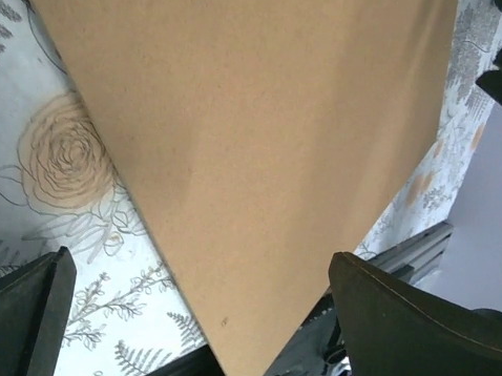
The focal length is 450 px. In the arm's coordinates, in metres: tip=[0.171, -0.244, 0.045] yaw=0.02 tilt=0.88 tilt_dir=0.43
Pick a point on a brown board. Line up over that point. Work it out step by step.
Brown board: pixel (255, 49)
Going straight down, the gripper lands at: (130, 212)
Error right in the image ~ 0.070 m
Error up in the image ~ 0.048 m
Image right, in the arm's axes = (cos(yaw), sin(yaw)) = (cos(0.02), sin(0.02)) = (1.000, 0.020)
Image up, in the arm's axes = (-sin(yaw), cos(yaw)) = (-0.020, 1.000)
Move = error right * image right + error up * image up = 0.070 * (1.000, 0.020) + 0.048 * (-0.020, 1.000) = (0.069, 0.049) m
Goal = tip + move = (0.171, -0.244) + (0.069, 0.049) = (0.240, -0.195) m
Length of the move = sqrt(0.069**2 + 0.049**2) = 0.085 m
Lined up before moving (within 0.02 m)? 0.085 >= 0.02, so no
